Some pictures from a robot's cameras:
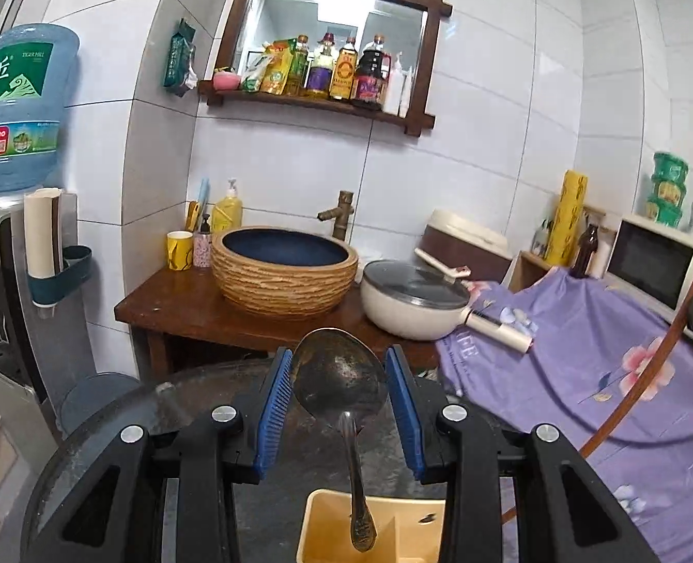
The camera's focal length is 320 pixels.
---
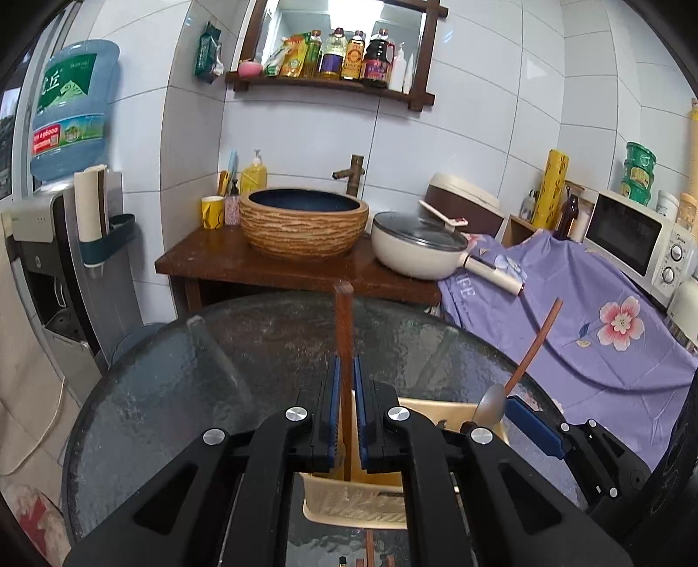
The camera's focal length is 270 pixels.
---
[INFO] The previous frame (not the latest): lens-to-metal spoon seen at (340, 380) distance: 118 mm
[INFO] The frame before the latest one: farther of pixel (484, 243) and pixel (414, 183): pixel (414, 183)
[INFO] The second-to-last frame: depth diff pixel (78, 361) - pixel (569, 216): -279 mm
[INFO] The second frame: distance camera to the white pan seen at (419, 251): 637 mm
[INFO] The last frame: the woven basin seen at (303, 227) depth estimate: 610 mm
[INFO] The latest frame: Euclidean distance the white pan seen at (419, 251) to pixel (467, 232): 305 mm
